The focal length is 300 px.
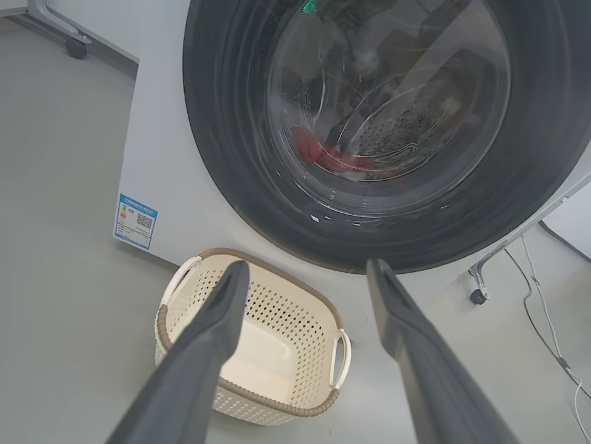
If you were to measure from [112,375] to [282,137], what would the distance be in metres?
0.407

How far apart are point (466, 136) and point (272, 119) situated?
0.253m

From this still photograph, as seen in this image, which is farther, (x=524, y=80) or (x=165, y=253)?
(x=165, y=253)

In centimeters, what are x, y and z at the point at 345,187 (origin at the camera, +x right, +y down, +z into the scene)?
(7.6, -5.3, 45.7)

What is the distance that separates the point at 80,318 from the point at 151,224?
17.8cm

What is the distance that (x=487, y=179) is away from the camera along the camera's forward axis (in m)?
0.373

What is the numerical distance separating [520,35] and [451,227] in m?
0.226

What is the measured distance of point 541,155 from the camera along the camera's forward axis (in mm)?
337

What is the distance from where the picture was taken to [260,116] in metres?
0.392

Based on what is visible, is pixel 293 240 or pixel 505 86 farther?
pixel 293 240

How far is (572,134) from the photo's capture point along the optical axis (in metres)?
0.313

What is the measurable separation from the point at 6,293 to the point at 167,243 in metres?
0.222

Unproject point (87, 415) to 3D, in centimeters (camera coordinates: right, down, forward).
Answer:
(-26.5, 24.7, 36.7)

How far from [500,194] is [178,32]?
0.426m

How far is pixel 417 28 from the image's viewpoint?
33.8cm

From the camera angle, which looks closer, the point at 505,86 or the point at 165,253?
the point at 505,86

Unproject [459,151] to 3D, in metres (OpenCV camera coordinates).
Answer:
(0.216, -0.093, 0.391)

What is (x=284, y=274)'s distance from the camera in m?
0.537

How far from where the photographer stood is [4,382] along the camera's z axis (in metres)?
0.336

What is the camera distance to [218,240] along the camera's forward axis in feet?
1.721

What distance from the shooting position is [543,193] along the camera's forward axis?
0.348 m
